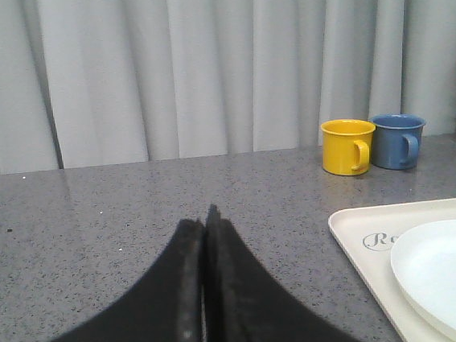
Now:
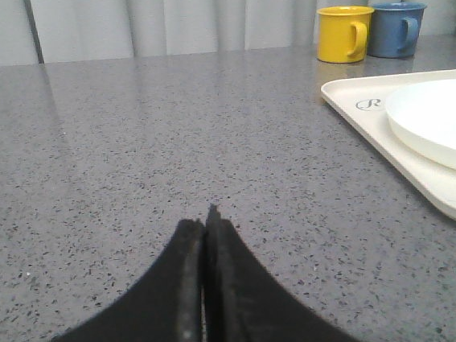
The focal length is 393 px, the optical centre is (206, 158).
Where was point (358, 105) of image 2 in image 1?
[365, 241]
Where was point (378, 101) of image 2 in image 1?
[384, 237]
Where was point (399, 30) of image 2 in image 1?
[400, 147]
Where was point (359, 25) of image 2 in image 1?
[362, 144]
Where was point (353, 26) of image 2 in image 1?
[356, 145]
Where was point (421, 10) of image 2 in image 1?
[420, 127]
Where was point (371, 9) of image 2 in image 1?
[373, 126]
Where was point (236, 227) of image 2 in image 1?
out of view
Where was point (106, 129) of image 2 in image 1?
[124, 268]
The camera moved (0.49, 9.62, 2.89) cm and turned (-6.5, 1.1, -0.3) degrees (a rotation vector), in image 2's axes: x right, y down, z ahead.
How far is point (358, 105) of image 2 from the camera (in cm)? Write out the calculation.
In image 1: (365, 241)
Lens distortion: small
Corrected for the turn = (365, 241) rotated by (6.5, -1.1, 0.3) degrees = (353, 196)
Parallax in y = 196 - 105 = 91 px
Pixels from centre = 196 - 158 = 38 px
Depth = (focal length * move down - pixels from centre * move ahead) / parallax = (393 * 9.62 - 38 * 2.89) / 91 = (3780.66 - 109.82) / 91 = 3670.84 / 91 = 40.3 cm
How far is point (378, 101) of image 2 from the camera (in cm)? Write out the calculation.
In image 1: (384, 237)
Lens distortion: small
Corrected for the turn = (384, 237) rotated by (6.5, -1.1, 0.3) degrees = (372, 192)
Parallax in y = 192 - 101 = 91 px
Pixels from centre = 192 - 158 = 34 px
Depth = (focal length * move down - pixels from centre * move ahead) / parallax = (393 * 9.62 - 34 * 2.89) / 91 = (3780.66 - 98.26) / 91 = 3682.4 / 91 = 40.5 cm
